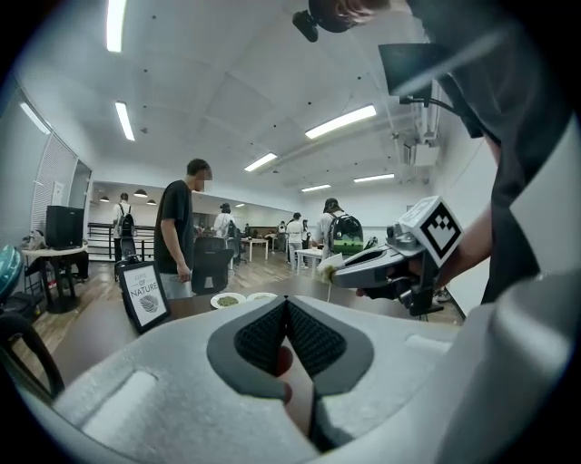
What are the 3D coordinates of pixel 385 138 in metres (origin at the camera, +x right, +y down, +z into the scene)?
(2.437, -2.279, 2.617)

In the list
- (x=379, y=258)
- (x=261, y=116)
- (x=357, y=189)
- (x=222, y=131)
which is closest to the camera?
(x=379, y=258)

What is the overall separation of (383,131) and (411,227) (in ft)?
12.673

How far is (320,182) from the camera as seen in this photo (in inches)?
225.72

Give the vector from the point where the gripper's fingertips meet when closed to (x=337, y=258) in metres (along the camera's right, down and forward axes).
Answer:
(0.071, -0.007, 0.097)

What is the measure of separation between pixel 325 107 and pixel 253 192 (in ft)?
12.287

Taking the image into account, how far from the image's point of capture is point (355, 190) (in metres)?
5.355

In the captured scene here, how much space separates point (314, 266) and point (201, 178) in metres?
2.685

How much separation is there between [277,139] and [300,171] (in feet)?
6.036

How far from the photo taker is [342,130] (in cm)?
272.1

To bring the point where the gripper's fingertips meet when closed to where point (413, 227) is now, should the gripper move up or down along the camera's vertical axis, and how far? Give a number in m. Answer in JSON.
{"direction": "up", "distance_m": 0.055}

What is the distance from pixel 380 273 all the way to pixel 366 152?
4.549m

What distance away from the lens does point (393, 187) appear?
4.392 m

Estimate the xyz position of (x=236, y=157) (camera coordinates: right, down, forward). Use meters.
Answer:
(-1.738, -2.476, 4.230)

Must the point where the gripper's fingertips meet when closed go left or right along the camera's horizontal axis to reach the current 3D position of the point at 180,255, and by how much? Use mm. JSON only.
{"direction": "left", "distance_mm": 659}

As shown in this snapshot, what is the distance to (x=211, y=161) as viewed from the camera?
13.035 feet

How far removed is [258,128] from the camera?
302.4 cm

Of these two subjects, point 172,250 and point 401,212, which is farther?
point 401,212

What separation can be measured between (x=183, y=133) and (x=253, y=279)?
435.1 centimetres

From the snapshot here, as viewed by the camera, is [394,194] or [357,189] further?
[357,189]

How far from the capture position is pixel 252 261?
4.851 metres

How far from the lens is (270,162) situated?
14.812 feet

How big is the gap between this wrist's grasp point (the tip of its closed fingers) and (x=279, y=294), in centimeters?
64.9

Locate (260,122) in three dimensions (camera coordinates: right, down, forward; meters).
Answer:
(-0.670, -2.630, 2.849)

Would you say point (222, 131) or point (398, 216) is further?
point (398, 216)

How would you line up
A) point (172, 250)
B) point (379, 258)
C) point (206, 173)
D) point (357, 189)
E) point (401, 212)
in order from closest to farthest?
point (379, 258) → point (172, 250) → point (206, 173) → point (401, 212) → point (357, 189)

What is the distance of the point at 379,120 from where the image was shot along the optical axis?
2120 millimetres
